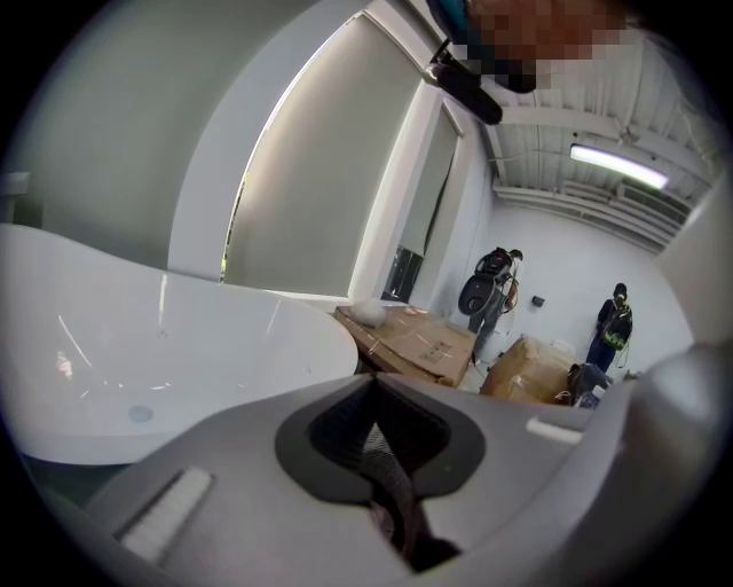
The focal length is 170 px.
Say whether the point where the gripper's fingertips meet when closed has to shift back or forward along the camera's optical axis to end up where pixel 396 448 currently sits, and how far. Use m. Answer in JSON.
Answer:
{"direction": "back", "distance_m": 0.032}

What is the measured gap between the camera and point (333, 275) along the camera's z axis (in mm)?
1069

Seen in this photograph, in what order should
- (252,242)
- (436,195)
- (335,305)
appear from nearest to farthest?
(252,242) < (335,305) < (436,195)

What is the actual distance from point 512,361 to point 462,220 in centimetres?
147.5

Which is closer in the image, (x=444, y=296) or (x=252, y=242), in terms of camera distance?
(x=252, y=242)

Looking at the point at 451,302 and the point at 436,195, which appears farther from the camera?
the point at 451,302

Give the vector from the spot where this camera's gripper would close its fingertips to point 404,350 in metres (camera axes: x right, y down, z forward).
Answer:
(0.117, 0.122, 0.386)

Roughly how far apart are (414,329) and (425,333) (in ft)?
0.172

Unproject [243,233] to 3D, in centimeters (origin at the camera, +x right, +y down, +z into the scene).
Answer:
(-52.9, -25.7, 66.7)

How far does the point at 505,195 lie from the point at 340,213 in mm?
2587

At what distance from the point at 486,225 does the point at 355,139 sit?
2286mm

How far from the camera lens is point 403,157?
93.8 centimetres

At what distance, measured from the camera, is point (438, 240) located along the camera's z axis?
5.141ft

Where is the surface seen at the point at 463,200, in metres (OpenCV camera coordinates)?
(0.980, -0.888, 1.452)

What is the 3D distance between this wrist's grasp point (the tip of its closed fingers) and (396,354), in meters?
0.382

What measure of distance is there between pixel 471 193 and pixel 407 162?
1.097m

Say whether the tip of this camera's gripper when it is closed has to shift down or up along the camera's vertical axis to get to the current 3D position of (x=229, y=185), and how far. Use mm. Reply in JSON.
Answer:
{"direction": "up", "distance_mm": 415}

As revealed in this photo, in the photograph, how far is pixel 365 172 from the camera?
3.056 ft

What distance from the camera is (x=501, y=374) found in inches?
23.42

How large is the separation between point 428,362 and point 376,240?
0.794m

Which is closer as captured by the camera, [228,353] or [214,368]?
[214,368]

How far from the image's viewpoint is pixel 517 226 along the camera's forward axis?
2.010 m

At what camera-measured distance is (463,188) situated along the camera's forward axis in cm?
141.0

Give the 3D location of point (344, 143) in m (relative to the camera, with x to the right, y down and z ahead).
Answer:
(-0.100, -0.799, 0.780)

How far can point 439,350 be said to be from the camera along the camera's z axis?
568 mm

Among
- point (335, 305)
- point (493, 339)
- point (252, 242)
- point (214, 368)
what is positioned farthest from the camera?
point (493, 339)

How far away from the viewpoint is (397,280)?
5.748ft
